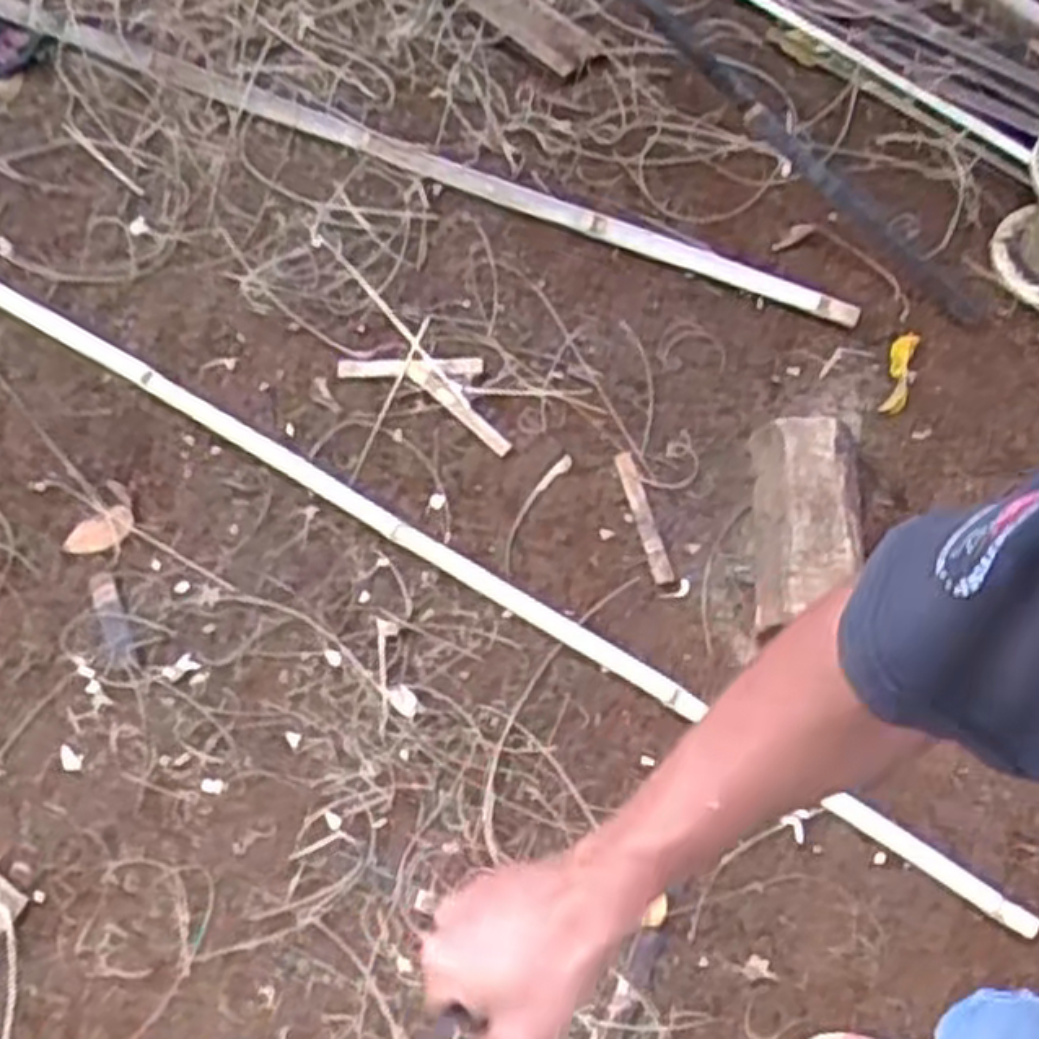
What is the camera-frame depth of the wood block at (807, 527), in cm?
152.5
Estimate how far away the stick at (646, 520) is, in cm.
161.0
